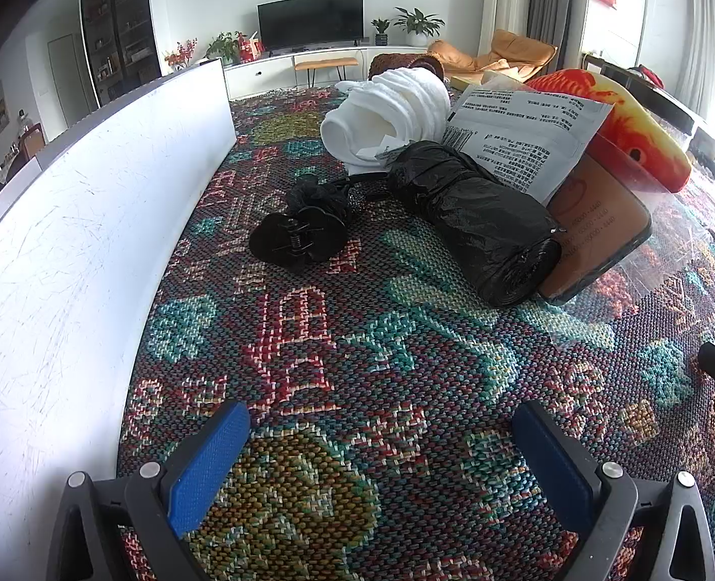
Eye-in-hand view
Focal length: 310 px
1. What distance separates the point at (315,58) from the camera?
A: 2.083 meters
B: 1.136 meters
A
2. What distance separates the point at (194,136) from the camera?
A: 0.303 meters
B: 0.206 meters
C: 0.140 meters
B
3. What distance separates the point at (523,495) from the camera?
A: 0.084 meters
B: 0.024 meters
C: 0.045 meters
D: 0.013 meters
A
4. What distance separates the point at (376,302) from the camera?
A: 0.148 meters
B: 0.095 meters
A
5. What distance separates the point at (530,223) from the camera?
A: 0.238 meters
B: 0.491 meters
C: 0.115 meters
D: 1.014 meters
C
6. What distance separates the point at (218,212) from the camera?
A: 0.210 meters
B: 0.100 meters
A
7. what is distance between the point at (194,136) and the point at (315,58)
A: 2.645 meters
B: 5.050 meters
A
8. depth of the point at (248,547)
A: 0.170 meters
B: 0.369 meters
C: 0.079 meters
C
